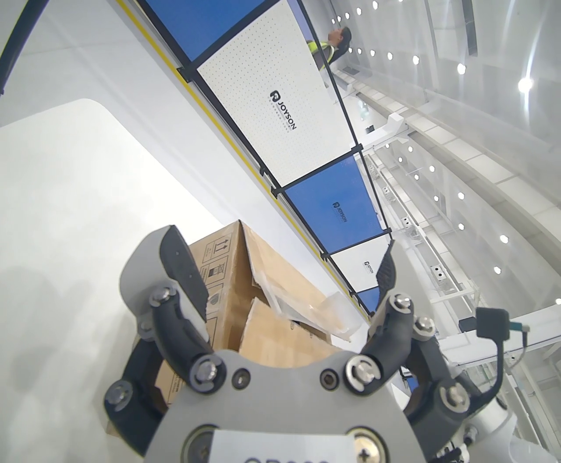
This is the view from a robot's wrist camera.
Q1. What depth would a depth sensor at the camera report for the spot at 464,83, in centimeters? Answer in JSON.
A1. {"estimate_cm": 438}

Q2. depth of the spot at 207,119 relative to the spot at 171,318, how much more
Report lengths in centimeters. Answer in JSON.
A2. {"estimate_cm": 182}

Q3. What's the depth to the spot at 256,412, in centimeters? Answer in JSON.
A3. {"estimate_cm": 5}

